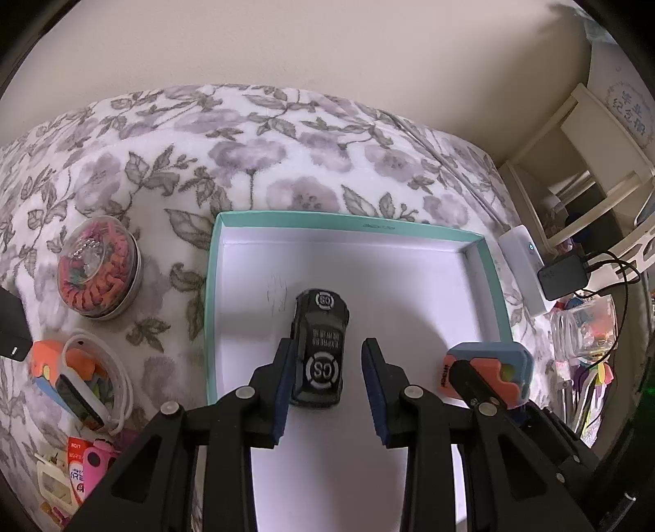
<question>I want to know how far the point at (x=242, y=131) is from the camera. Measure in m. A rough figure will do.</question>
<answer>approx. 0.21 m</answer>
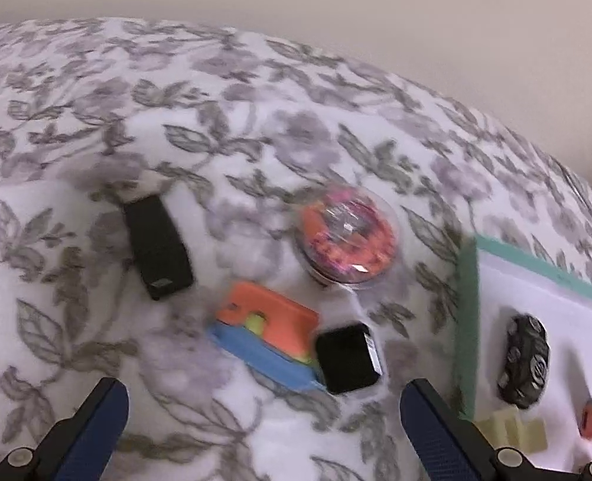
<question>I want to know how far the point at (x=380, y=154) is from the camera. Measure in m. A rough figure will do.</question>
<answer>approx. 0.32 m</answer>
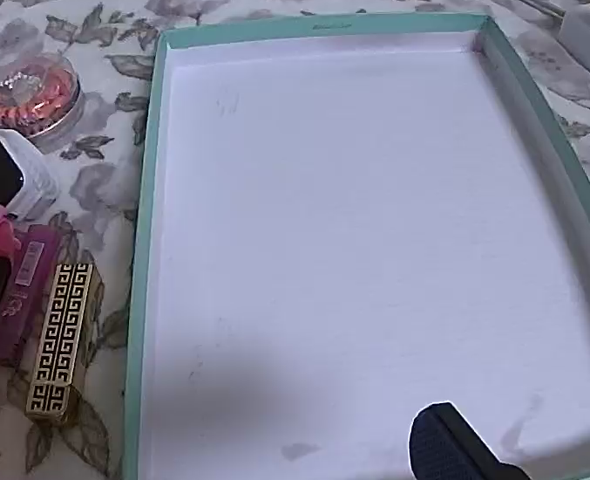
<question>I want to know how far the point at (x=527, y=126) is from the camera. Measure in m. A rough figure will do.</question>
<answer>approx. 0.31 m</answer>
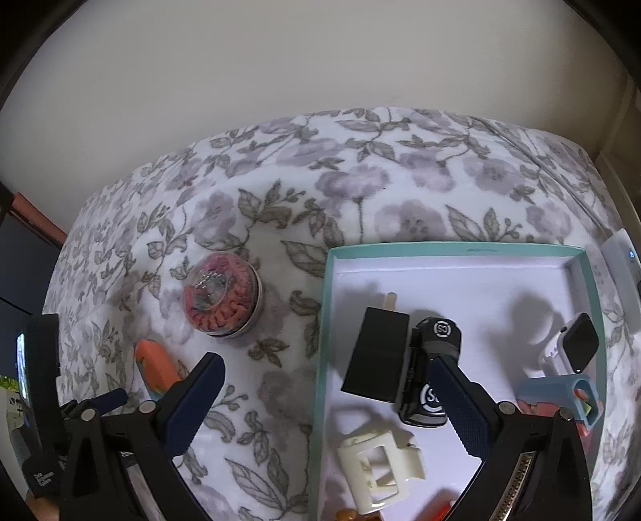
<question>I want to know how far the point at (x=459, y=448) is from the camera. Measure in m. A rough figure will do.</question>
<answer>approx. 0.12 m</answer>
